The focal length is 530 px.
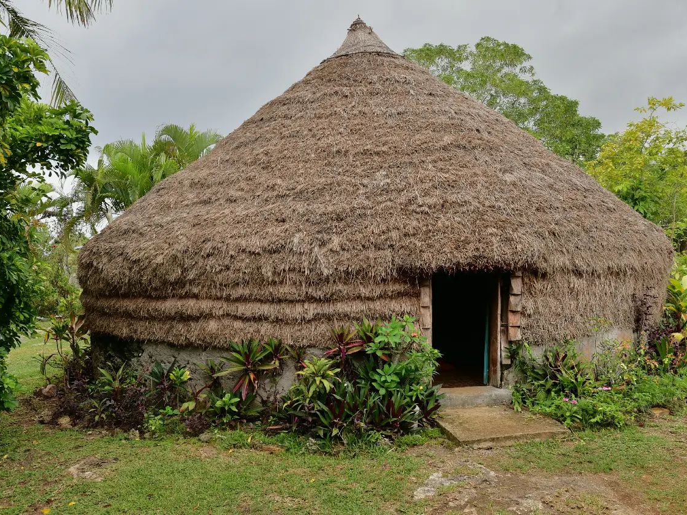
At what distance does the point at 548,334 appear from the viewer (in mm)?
6833

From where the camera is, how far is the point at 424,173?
7.03 meters

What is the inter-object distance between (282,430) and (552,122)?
17.7m

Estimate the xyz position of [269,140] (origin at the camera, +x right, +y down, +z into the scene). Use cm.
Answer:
(-116, -185, 840)

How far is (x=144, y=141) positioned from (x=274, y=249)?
12.7 m

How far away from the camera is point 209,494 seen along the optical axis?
4729 mm

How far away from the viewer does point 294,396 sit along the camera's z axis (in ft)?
19.9

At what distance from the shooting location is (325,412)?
5.81m

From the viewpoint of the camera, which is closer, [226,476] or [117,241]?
[226,476]

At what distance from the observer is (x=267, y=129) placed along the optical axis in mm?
8724

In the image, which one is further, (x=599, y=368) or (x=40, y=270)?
(x=40, y=270)

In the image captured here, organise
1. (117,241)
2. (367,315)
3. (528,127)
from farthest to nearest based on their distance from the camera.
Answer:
(528,127) → (117,241) → (367,315)

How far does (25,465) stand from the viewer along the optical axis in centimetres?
551

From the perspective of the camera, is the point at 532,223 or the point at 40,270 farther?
the point at 40,270

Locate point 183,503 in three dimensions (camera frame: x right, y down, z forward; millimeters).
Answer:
(-1378, 2116, 4603)

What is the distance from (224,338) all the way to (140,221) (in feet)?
8.34

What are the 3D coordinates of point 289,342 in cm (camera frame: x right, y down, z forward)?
(-64, 100, 633)

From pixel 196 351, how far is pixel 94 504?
94.5 inches

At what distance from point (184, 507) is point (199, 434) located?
5.49 ft

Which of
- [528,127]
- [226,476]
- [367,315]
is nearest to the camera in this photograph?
[226,476]

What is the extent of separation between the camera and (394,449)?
18.3ft

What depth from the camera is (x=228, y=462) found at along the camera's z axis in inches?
213

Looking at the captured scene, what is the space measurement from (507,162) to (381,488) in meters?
4.85
